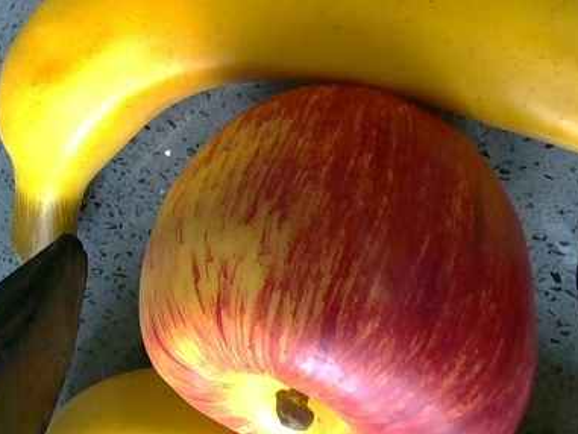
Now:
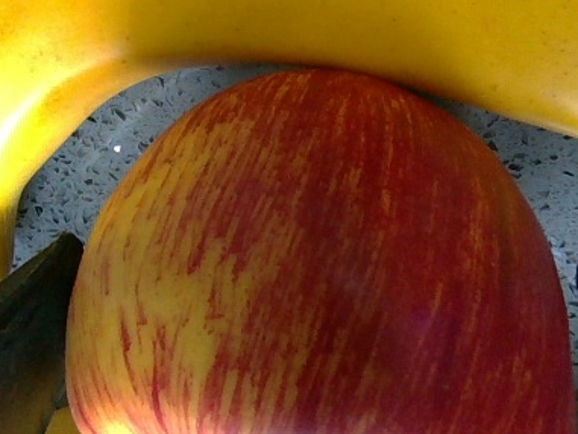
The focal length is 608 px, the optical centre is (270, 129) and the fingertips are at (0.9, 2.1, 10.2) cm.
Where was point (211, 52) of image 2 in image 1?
[256, 70]
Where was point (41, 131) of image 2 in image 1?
[110, 133]
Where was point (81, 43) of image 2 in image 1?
[153, 60]
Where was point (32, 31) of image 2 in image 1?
[114, 50]
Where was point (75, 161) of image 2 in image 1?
[130, 163]
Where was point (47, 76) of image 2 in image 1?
[123, 86]
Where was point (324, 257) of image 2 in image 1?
[344, 212]
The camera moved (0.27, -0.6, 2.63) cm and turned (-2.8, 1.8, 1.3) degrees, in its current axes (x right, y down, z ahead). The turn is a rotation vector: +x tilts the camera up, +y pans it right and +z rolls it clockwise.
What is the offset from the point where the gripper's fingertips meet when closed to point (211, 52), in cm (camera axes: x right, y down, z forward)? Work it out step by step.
Same point in image 1: (256, 70)
Lens distortion: small
Without the rotation = (256, 70) rotated by (2.8, -1.8, -1.3) degrees = (235, 40)
Shift in x = 235 − 211 = 24 px
Pixels from centre = 235 − 270 = -35 px
Depth = (focal length × move right − pixels from centre × move ahead) ÷ shift = (608 × 0.27 − (-35) × 2.63) ÷ 24 = (164.16 − (-92.05)) ÷ 24 = 256.21 ÷ 24 = 10.7 cm
Right of the camera = (x − centre x) × depth ÷ focal length = (211 − 270) × 10.7 ÷ 608 = -1.0 cm
Down from the camera = (y − centre y) × depth ÷ focal length = (52 − 129) × 10.7 ÷ 608 = -1.4 cm
Offset = (right, down, depth) − fingertips = (-1.0, -1.4, 10.7) − (0.9, 2.1, 10.2) = (-1.9, -3.5, 0.5) cm
Would closing now pinch that exact spot? no
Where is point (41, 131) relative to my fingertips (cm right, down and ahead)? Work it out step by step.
Same point in image 1: (110, 133)
Lens distortion: small
Without the rotation = (110, 133) rotated by (2.8, -1.8, -1.3) degrees = (89, 107)
Shift in x = 89 − 41 = 48 px
Pixels from centre = 89 − 270 = -181 px
Depth = (focal length × move right − pixels from centre × move ahead) ÷ shift = (608 × 0.27 − (-181) × 2.63) ÷ 48 = (164.16 − (-476.03)) ÷ 48 = 640.19 ÷ 48 = 13.3 cm
Right of the camera = (x − centre x) × depth ÷ focal length = (41 − 270) × 13.3 ÷ 608 = -5.0 cm
Down from the camera = (y − centre y) × depth ÷ focal length = (131 − 129) × 13.3 ÷ 608 = 0.0 cm
Offset = (right, down, depth) − fingertips = (-5.0, 0.0, 13.3) − (0.9, 2.1, 10.2) = (-5.9, -2.1, 3.1) cm
Would closing now pinch that exact spot? no
